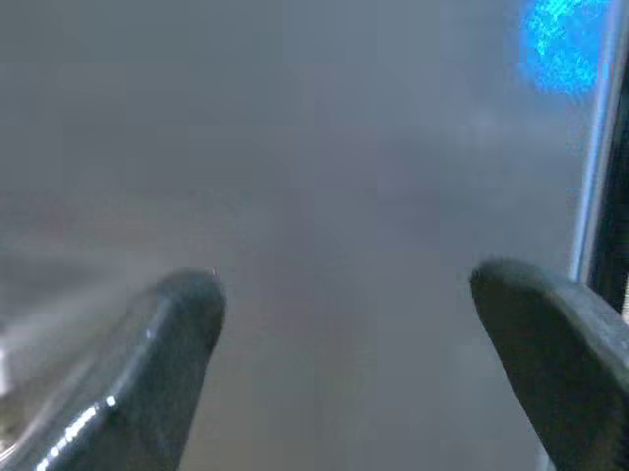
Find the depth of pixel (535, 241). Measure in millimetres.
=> 203mm.
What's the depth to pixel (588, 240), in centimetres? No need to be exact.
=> 20cm.
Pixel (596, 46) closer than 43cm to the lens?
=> Yes.
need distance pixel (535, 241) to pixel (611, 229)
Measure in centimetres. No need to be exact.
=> 4cm.
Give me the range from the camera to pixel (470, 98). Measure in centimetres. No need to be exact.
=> 19cm.
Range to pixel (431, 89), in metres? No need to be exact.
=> 0.20m.
